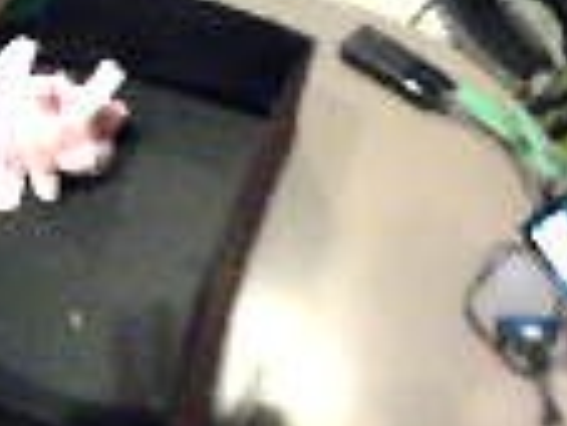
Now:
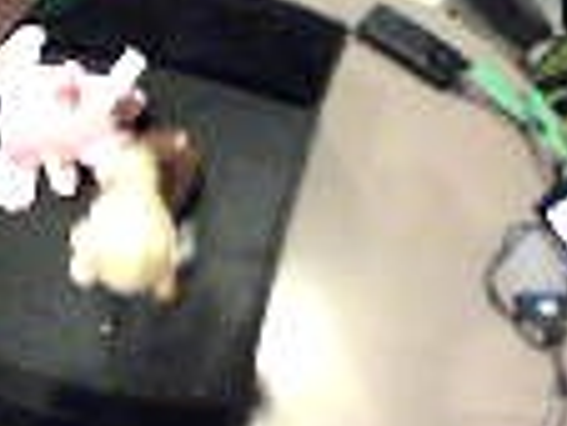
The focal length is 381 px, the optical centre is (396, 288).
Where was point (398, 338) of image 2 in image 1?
[370, 360]
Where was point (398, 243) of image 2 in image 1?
[374, 262]
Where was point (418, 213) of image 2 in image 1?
[397, 232]
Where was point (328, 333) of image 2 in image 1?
[295, 351]
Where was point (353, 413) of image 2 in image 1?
out of view
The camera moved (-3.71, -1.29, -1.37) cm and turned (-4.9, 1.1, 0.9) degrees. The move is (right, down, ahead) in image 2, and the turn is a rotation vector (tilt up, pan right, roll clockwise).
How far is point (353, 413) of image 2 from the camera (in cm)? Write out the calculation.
Match in image 1: out of view, so can't triangulate
Depth by eye: about 37.3 cm
